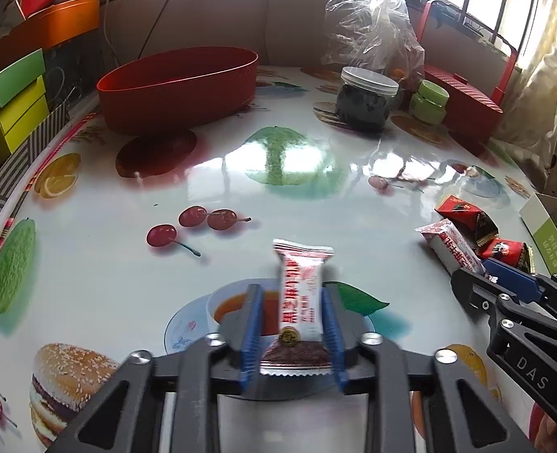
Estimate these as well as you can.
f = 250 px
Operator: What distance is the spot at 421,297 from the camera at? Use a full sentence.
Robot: The z-distance from the camera to the spot at 421,297 is 13.5 cm.
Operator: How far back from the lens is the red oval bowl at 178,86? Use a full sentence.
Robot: Measured from the camera, the red oval bowl at 178,86 is 19.5 cm away.
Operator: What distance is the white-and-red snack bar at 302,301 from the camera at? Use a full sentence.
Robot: The white-and-red snack bar at 302,301 lies at roughly 11.5 cm from the camera.
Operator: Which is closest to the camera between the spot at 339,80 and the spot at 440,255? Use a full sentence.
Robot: Of the spot at 339,80 and the spot at 440,255, the lower depth value goes to the spot at 440,255.
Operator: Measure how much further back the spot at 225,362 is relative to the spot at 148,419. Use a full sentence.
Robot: The spot at 225,362 is more remote from the camera than the spot at 148,419 by 2.5 cm.
